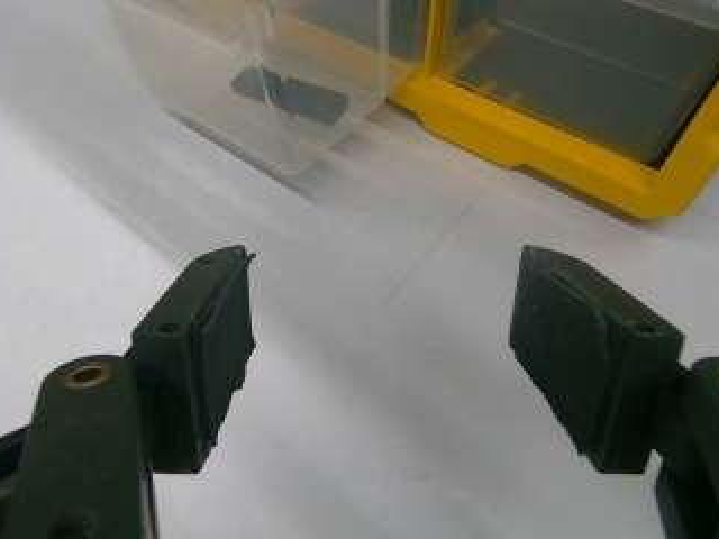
What's the camera's distance to the spot at pixel <695, 176>?
Answer:
Roughly 19.5 cm.
How far does the spot at pixel <472, 140> sit from the spot at pixel <686, 450>?
Answer:
Roughly 20.8 cm.
If I'm looking through this camera, how far away is the spot at pixel <686, 450>?
Answer:
Roughly 6.8 cm.
The spot at pixel <717, 194> is how far from the camera?
Answer:
Roughly 24.4 cm.
Between the spot at pixel <351, 459> and the spot at pixel <156, 297>, what's closest to the camera?
Answer:
The spot at pixel <351, 459>.
what's the real distance the spot at pixel <156, 297> to the spot at pixel <351, 459>
Answer:
Roughly 11.0 cm.
Can you tell if the spot at pixel <472, 140> is more than 11 cm away from the camera?
Answer:
Yep.
Distance between the spot at pixel <717, 194> and the spot at pixel <39, 333> please
Answer:
Roughly 32.1 cm.
